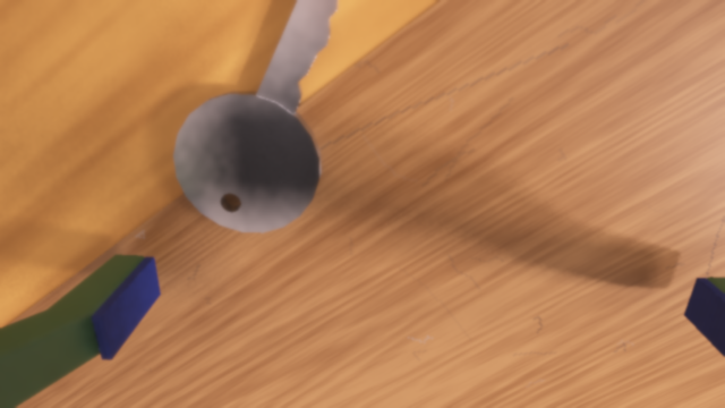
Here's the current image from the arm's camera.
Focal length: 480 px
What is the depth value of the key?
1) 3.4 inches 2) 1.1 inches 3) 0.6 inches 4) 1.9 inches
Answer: 1
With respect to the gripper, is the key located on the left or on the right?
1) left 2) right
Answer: 1
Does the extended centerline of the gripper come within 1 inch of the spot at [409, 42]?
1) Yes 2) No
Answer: 2
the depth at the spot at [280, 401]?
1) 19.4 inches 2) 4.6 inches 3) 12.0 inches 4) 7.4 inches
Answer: 2
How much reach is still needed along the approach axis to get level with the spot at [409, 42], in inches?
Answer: 0.2 inches
